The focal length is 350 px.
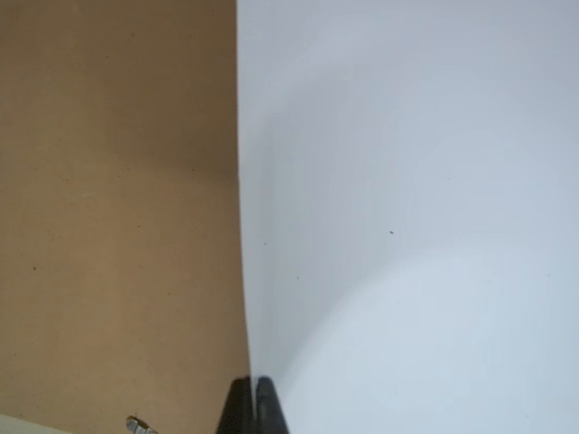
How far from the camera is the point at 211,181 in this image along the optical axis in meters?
0.208

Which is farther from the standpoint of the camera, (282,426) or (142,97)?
(142,97)

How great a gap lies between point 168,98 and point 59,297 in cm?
14.7

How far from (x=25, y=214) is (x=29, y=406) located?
0.416 feet

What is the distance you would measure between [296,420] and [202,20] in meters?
0.203

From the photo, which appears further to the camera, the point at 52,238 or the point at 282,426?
the point at 52,238

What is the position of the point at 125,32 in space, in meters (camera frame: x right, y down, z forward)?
(-0.104, -0.109, 0.205)

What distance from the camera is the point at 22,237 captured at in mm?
224

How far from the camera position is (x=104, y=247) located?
8.60 inches

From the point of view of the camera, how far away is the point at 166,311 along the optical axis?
0.714 ft

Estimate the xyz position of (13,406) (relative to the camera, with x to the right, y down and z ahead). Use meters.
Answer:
(-0.198, 0.126, 0.235)

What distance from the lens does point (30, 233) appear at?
22.3 cm

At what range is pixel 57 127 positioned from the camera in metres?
0.215

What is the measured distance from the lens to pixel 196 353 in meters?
0.218

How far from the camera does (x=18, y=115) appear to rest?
0.217 metres

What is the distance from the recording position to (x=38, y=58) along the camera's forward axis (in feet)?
0.696

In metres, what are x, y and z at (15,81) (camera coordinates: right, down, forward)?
(-0.188, -0.086, 0.215)

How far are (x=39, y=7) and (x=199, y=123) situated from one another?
135 millimetres

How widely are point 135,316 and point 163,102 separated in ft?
0.424

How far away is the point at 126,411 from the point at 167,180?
14.6 cm
